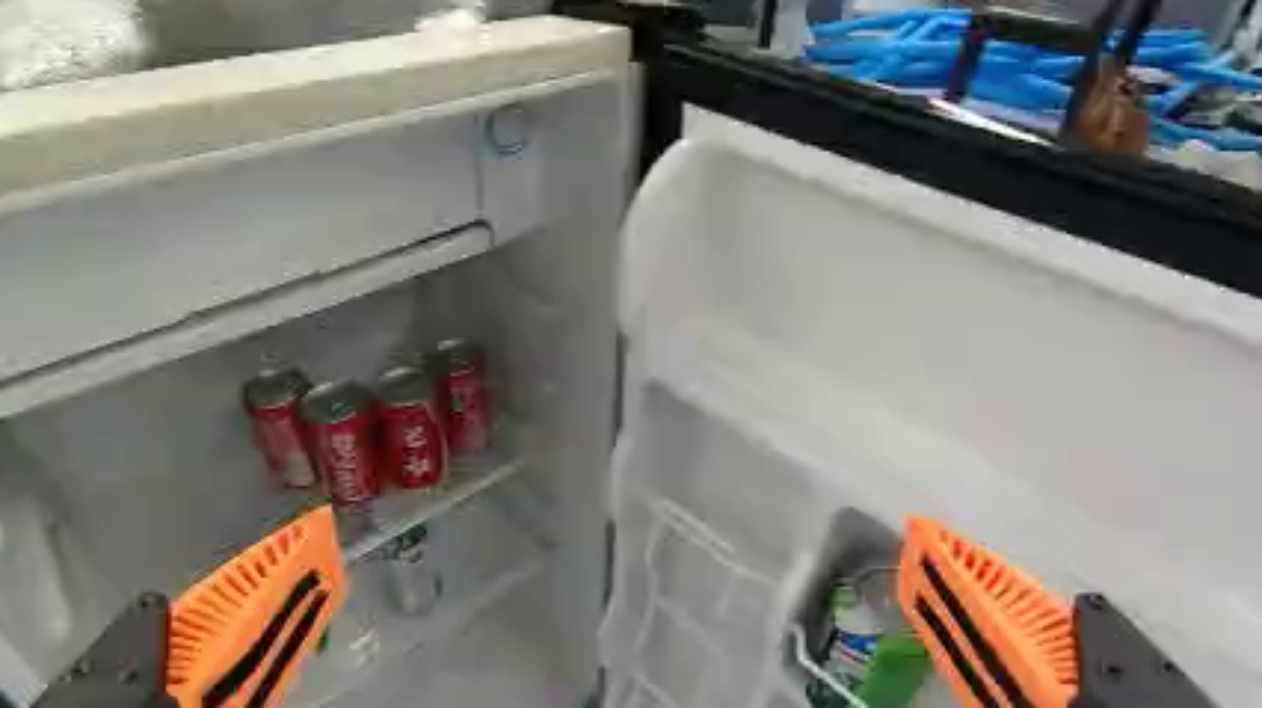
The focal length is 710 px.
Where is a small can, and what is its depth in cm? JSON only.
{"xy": [339, 410], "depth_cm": 58.5}
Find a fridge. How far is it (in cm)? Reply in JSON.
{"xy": [1109, 419], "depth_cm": 30.8}
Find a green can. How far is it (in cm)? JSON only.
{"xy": [872, 650], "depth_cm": 41.0}
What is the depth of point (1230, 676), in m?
0.283
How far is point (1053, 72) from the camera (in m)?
2.923
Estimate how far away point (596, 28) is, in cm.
40.3
